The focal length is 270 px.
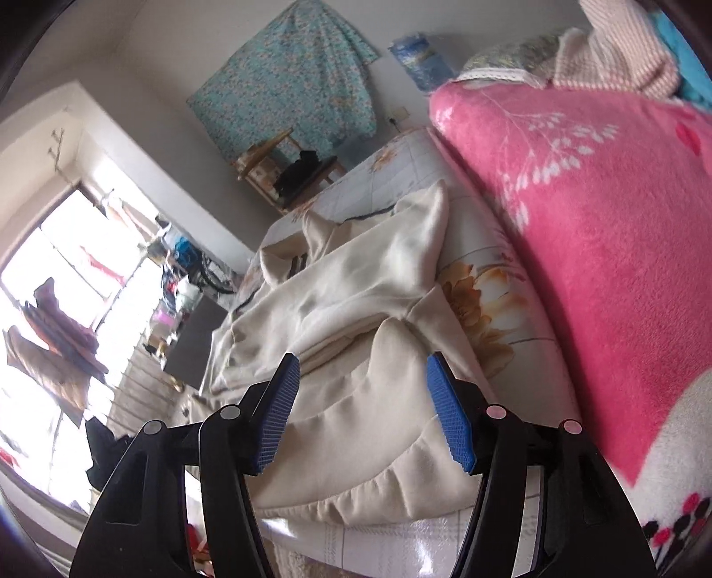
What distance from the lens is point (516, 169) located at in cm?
23.4

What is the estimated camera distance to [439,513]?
0.377ft

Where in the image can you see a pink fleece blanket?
(601, 249)

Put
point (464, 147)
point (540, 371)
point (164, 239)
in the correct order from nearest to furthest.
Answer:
1. point (540, 371)
2. point (464, 147)
3. point (164, 239)

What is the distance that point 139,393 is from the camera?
66.10 inches

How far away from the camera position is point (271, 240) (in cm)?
73.9

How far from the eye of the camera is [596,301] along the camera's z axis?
12.3cm

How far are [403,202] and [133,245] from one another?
10.082 ft

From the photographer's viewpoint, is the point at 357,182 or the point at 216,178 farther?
the point at 216,178

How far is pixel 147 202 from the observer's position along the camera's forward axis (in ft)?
5.753

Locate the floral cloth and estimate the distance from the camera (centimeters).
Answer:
[490,311], 18.0 centimeters

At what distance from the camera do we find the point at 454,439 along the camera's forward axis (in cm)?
7.7

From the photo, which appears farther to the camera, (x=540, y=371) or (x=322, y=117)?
(x=322, y=117)

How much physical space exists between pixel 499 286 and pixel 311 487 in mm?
219

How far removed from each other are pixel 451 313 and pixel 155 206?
2099 mm

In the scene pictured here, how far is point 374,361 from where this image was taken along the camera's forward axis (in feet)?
0.700

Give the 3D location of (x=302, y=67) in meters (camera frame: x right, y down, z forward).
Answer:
(-0.404, -1.488, 1.319)

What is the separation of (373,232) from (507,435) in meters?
0.301

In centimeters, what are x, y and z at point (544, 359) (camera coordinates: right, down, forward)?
(11.2, 4.2, 14.0)
